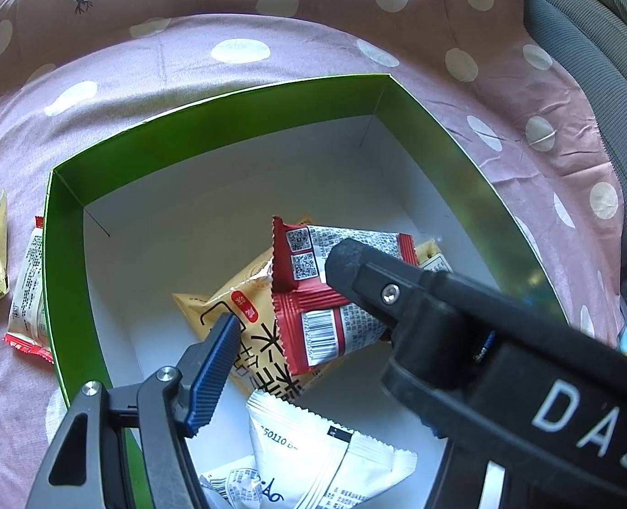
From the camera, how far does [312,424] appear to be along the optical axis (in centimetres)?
9.5

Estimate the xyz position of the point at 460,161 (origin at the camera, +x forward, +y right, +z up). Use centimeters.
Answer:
(13.1, 8.0, 5.1)

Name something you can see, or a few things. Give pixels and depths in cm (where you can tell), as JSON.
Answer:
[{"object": "green box", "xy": [209, 133], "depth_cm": 13.0}, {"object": "yellow packet", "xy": [246, 311], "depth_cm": 11.4}, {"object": "red-edged white packet", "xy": [29, 298]}, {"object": "grey padded chair", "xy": [602, 33]}]

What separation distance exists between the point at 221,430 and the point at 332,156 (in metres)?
0.186

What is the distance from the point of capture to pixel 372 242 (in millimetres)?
131

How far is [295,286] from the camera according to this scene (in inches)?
4.39

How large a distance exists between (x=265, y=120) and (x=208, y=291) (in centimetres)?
9.8

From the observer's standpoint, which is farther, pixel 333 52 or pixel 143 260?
pixel 333 52

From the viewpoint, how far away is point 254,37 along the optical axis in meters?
0.264

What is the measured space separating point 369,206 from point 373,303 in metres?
0.117

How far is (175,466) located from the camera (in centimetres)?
4.4

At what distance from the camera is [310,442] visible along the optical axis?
0.291ft

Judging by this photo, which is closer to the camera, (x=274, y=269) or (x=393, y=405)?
(x=274, y=269)

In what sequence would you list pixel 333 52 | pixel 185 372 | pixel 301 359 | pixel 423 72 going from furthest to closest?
pixel 423 72 > pixel 333 52 > pixel 301 359 > pixel 185 372

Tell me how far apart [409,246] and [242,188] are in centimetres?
10.6

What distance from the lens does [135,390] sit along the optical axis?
6.8 cm

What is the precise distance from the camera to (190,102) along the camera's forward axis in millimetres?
197

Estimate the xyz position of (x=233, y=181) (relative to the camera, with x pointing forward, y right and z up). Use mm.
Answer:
(168, -51, 46)
